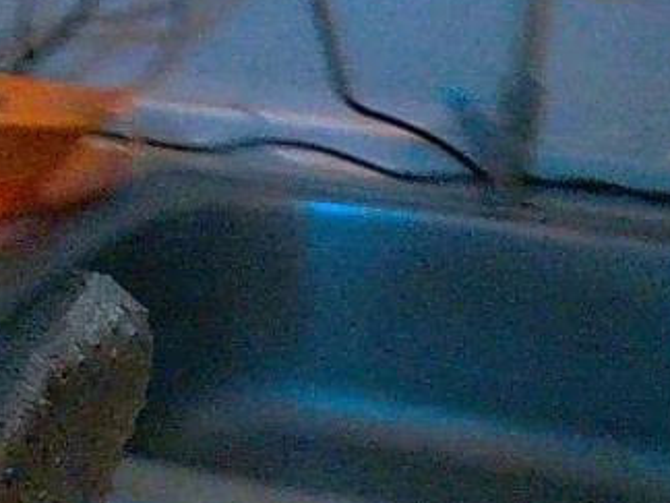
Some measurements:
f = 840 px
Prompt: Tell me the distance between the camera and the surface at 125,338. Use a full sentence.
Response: The camera is separated from the surface at 125,338 by 94 mm.

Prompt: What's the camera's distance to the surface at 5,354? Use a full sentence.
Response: The range from the camera to the surface at 5,354 is 81 mm.

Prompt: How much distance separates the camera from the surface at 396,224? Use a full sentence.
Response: The distance between the camera and the surface at 396,224 comes out to 563 mm.

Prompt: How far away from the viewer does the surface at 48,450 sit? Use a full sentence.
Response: In camera coordinates, the surface at 48,450 has a depth of 75 mm.

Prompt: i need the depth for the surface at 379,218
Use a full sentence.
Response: The picture puts the surface at 379,218 at a depth of 564 mm.

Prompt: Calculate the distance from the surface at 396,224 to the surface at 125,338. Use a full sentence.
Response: The Euclidean distance from the surface at 396,224 to the surface at 125,338 measures 474 mm.

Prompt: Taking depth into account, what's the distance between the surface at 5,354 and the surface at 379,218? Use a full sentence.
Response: The 3D distance between the surface at 5,354 and the surface at 379,218 comes to 488 mm.

